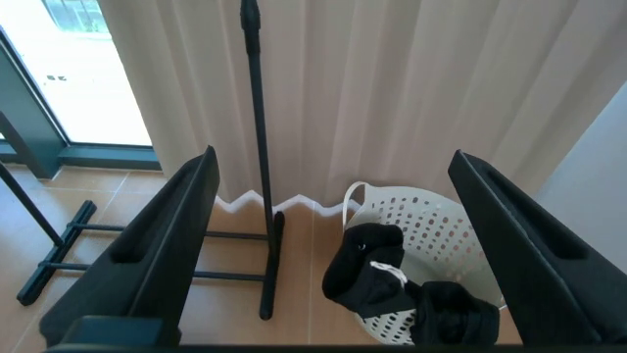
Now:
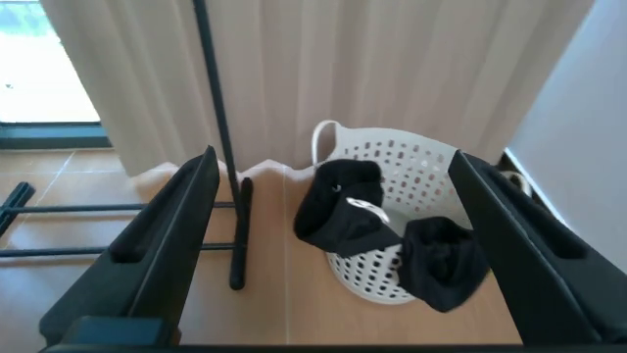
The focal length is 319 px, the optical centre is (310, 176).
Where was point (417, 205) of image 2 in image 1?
[436, 255]
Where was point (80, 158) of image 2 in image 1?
[135, 179]
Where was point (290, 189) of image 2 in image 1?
[318, 225]
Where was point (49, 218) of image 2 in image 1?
[108, 235]
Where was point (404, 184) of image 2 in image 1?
[425, 235]
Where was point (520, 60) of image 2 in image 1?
[546, 127]
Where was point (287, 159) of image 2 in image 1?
[318, 197]
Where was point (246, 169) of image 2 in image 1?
[280, 202]
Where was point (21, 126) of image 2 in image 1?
[86, 145]
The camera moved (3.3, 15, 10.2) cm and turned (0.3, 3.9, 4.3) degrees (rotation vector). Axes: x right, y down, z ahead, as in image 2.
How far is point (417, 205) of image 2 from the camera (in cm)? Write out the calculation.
Same point in image 1: (436, 255)
Lens distortion: small
Corrected for the turn = (436, 255) rotated by (-0.3, -3.9, -4.3) degrees = (417, 246)
Parallax in y = 246 - 205 = 41 px
Pixels from centre = 246 - 176 = 70 px
Depth = (focal length * move down - pixels from centre * move ahead) / parallax = (319 * 15 - 70 * 10.2) / 41 = (4785 - 714) / 41 = 4071 / 41 = 99.3 cm
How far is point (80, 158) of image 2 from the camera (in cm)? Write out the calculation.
Same point in image 1: (135, 179)
Lens distortion: small
Corrected for the turn = (135, 179) rotated by (-0.3, -3.9, -4.3) degrees = (106, 195)
Parallax in y = 195 - 158 = 37 px
Pixels from centre = 195 - 176 = 19 px
Depth = (focal length * move down - pixels from centre * move ahead) / parallax = (319 * 15 - 19 * 10.2) / 37 = (4785 - 193.8) / 37 = 4591.2 / 37 = 124.1 cm
